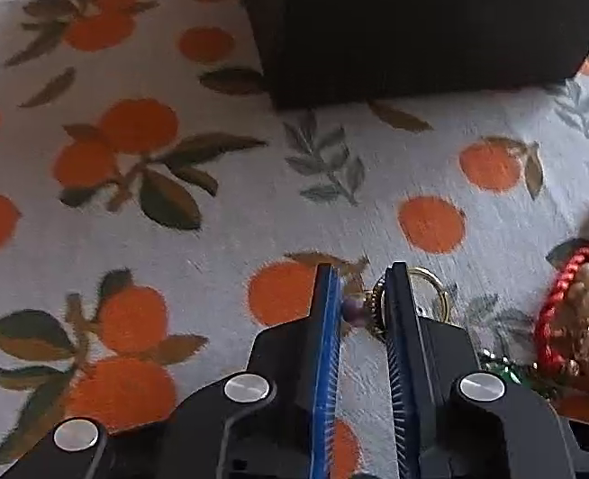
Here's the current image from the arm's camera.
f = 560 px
Can you see whether pixel column 253, row 414 or pixel column 67, row 303 is farther from the camera?
I'd go with pixel column 67, row 303.
Can you see whether pixel column 246, row 399 or pixel column 303, row 86 is farther from the camera?
I'd go with pixel column 303, row 86.
Can you see whether pixel column 294, row 465 or pixel column 543, row 261 is farther from the camera?
I'd go with pixel column 543, row 261.
What distance separates pixel column 7, row 294 from the camera in meters?
0.14 m or so.
What is the direct line distance between pixel column 246, row 399 and pixel column 543, row 261 in meters?
It's about 0.12 m.
